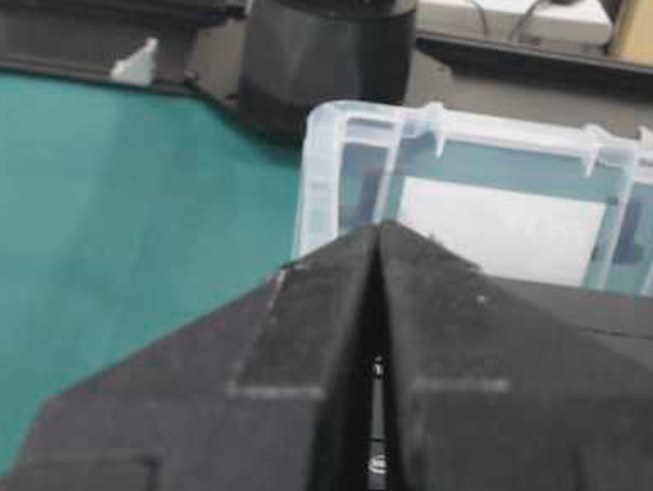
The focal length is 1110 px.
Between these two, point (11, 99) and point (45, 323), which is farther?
point (11, 99)

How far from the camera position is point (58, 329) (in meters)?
0.521

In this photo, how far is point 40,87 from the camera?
73.5 cm

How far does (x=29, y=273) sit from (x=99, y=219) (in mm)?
61

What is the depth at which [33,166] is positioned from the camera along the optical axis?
2.128 feet

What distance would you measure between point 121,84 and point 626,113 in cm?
37.3

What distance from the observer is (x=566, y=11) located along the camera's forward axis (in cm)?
109.8

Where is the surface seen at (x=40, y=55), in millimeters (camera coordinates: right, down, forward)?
(-195, -130, 764)

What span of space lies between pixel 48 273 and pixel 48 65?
235mm

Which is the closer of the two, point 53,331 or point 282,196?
point 53,331

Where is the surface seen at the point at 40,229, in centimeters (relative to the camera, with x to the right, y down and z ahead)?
(-15.0, -0.9, 59.2)

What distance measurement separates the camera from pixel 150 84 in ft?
2.457

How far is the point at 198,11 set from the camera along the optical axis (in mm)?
842

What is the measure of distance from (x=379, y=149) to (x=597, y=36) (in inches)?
27.08

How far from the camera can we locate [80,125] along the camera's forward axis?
69.9cm

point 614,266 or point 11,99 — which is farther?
point 11,99

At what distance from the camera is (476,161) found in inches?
18.58

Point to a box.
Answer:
(594, 307)
